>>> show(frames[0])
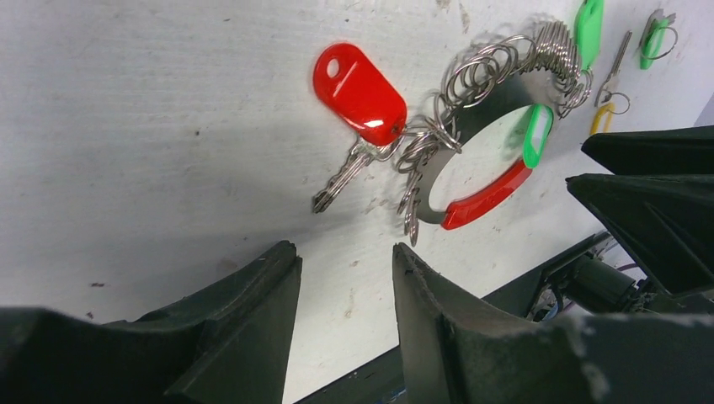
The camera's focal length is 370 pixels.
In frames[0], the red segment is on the right.
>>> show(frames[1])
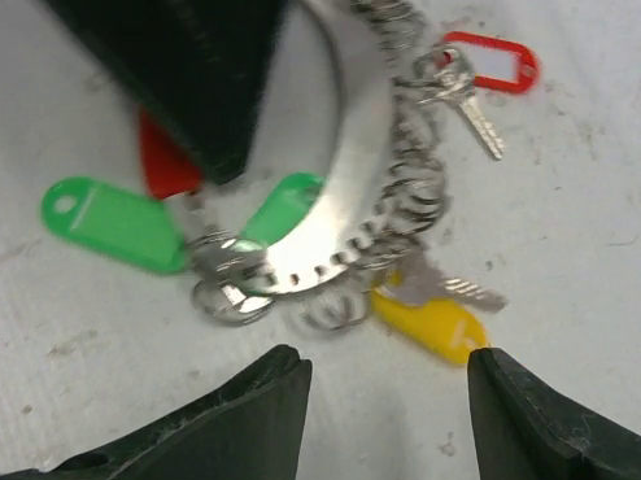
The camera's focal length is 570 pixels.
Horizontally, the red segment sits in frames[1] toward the left.
